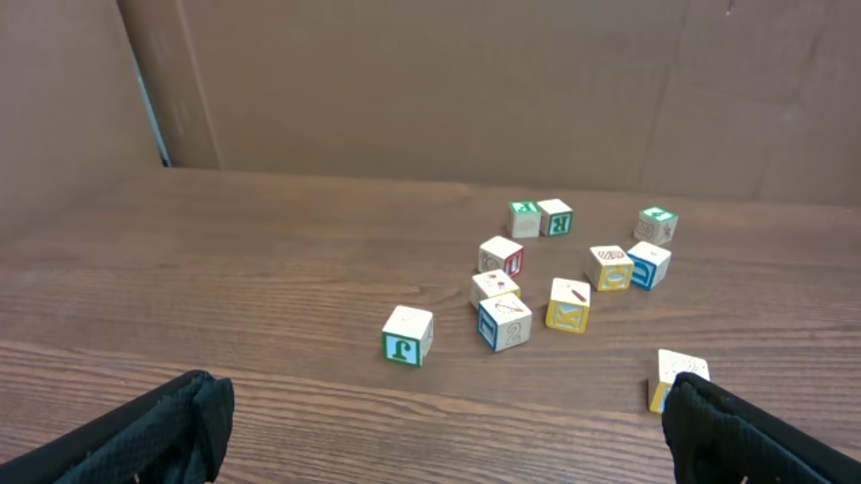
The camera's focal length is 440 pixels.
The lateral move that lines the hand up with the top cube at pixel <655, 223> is 23.5 cm right.
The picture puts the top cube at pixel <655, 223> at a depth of 45.8 cm.
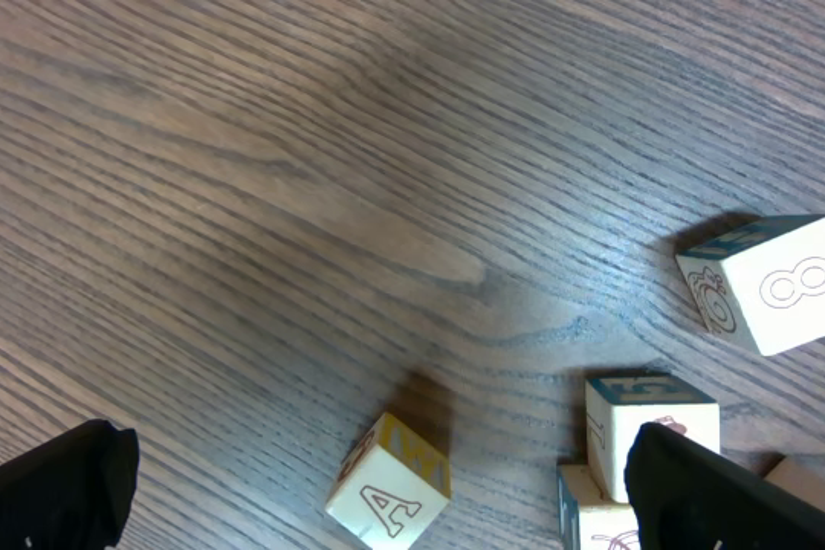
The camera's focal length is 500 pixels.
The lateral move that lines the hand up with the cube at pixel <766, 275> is 11.3 cm right.
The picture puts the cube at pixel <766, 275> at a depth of 13.7 cm.
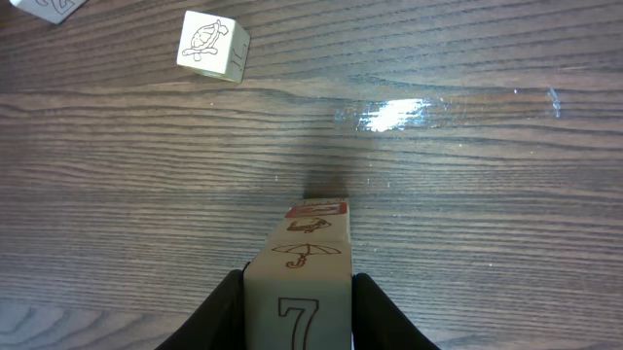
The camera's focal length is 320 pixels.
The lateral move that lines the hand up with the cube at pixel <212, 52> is 5.5 cm left.
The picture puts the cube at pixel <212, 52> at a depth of 17.7 cm.
